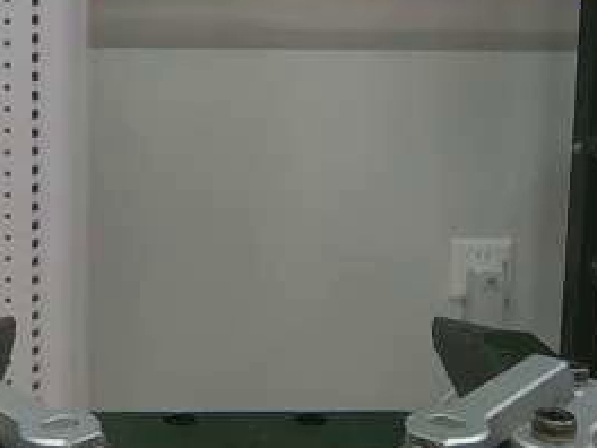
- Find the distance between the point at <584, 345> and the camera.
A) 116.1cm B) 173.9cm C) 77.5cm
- A) 116.1cm
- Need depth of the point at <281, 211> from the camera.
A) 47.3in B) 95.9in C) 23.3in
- A) 47.3in
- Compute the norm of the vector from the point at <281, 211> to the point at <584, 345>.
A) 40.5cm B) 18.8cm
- A) 40.5cm
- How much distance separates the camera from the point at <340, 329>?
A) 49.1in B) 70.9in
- A) 49.1in
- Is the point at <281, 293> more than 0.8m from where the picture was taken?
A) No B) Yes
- B) Yes
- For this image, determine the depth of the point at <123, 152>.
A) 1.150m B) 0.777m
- A) 1.150m
